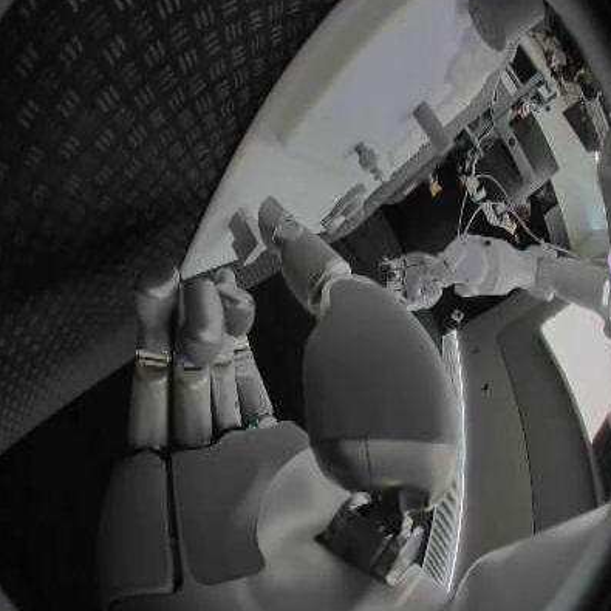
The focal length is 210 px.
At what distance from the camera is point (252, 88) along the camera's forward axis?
0.06 metres

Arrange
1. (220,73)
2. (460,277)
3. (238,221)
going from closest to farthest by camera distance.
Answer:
(220,73) → (238,221) → (460,277)

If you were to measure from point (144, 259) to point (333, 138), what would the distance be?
115 millimetres

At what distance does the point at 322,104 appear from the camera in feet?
0.23

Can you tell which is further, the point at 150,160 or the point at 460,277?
the point at 460,277

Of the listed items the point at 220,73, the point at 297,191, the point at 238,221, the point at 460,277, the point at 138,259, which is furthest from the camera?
the point at 460,277

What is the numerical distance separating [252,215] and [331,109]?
0.08 meters

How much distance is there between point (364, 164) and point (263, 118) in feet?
0.24

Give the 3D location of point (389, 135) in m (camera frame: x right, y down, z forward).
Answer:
(0.075, -0.115, 0.151)

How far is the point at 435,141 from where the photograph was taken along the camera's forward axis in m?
0.13

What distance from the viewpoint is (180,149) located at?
6.1cm

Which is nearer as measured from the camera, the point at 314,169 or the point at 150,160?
the point at 150,160

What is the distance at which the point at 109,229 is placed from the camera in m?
0.06

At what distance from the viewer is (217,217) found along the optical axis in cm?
10.6

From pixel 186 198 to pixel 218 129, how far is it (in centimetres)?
3.3

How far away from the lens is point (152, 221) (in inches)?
3.04

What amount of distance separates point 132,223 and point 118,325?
0.09 m

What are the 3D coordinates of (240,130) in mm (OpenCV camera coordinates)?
(-27, -62, 76)

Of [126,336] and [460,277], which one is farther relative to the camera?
[460,277]

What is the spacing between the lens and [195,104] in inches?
2.02

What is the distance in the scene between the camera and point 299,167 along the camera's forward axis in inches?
4.94

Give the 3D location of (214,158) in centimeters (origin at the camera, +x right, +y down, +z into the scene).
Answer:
(-3.9, -5.3, 7.8)

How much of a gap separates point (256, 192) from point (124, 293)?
0.317 ft
